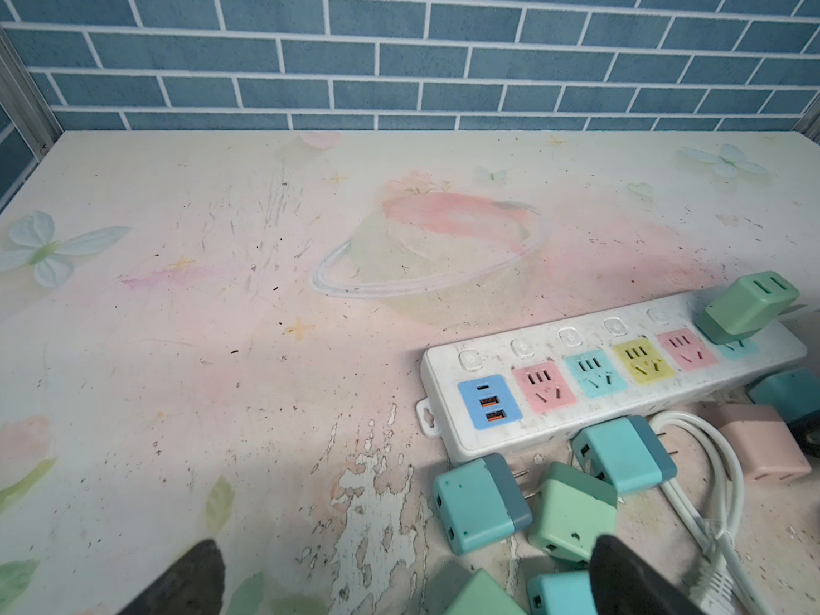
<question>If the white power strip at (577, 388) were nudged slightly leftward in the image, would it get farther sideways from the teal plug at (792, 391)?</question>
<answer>yes</answer>
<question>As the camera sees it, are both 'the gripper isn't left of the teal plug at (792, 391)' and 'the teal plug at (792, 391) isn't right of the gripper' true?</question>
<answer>no</answer>
